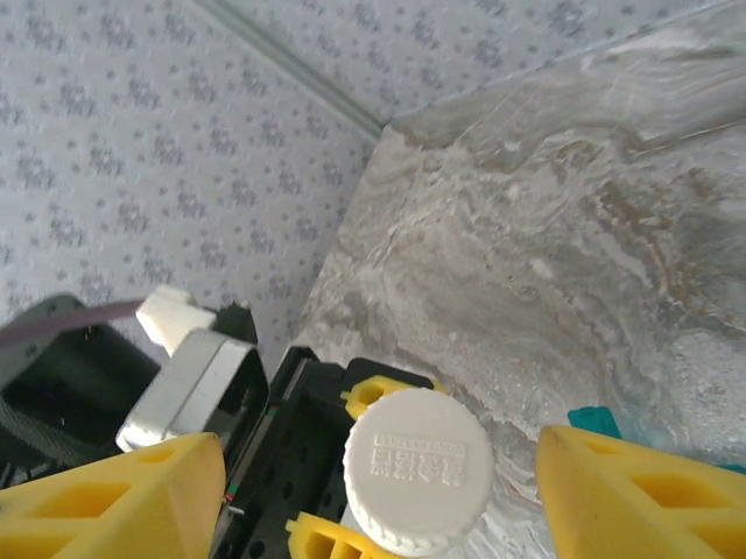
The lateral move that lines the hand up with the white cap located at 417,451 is one centimetre right.
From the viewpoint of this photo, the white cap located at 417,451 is twelve centimetres away.
